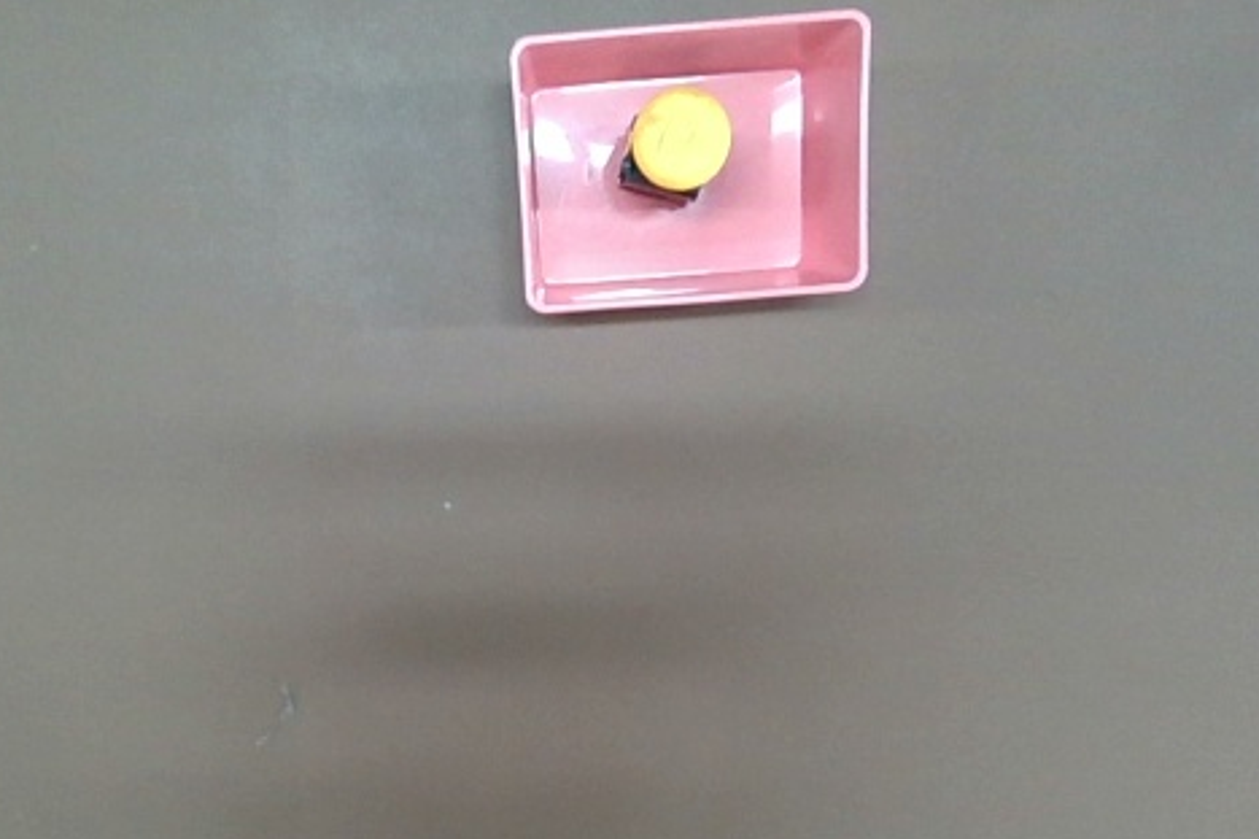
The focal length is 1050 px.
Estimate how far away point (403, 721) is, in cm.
57.0
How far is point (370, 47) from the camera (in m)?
0.484
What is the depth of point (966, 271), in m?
0.506
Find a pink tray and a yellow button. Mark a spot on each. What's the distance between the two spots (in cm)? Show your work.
Pink tray: pixel (772, 227), depth ≈ 49.7 cm
Yellow button: pixel (683, 133), depth ≈ 41.0 cm
Difference in the image plane ≈ 6.0 cm
Depth difference = 49.7 − 41.0 = 8.7 cm
Straight-line distance = √(difference in the image plane² + depth difference²) = √(6.0² + 8.7²) = 10.6 cm
